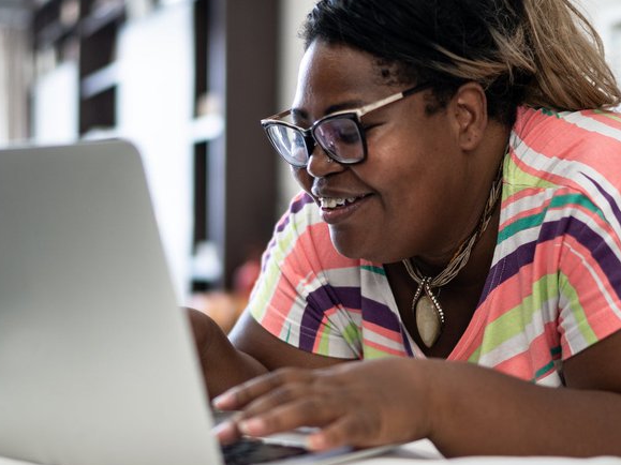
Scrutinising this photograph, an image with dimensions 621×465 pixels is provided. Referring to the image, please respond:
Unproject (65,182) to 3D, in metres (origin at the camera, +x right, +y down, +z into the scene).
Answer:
(-0.14, -0.03, 0.64)

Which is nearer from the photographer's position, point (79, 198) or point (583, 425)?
point (79, 198)

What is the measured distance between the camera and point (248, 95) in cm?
444

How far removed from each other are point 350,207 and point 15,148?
1.64ft

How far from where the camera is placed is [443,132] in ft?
3.61

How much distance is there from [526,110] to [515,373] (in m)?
0.29

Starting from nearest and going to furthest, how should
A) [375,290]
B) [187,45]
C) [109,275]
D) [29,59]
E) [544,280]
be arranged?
[109,275] < [544,280] < [375,290] < [187,45] < [29,59]

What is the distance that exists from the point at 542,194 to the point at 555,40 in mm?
246

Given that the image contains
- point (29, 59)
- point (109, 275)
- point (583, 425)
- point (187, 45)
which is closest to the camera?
point (109, 275)

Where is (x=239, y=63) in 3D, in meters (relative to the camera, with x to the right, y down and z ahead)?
(-0.29, -0.69, 4.42)

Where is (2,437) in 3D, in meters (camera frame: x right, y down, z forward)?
(-0.23, 0.15, 0.81)

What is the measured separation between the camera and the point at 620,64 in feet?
8.60

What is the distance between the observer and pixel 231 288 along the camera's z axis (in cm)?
442

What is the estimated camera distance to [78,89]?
6738mm

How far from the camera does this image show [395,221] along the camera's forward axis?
1099mm

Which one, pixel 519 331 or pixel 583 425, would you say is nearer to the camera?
pixel 583 425

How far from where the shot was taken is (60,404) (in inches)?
28.4

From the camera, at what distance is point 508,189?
106 centimetres

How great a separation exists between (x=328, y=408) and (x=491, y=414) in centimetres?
14

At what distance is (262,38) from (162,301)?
3.94m

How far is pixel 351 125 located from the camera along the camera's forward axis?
1063mm

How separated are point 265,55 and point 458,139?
3.43m

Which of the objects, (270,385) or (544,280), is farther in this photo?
(544,280)
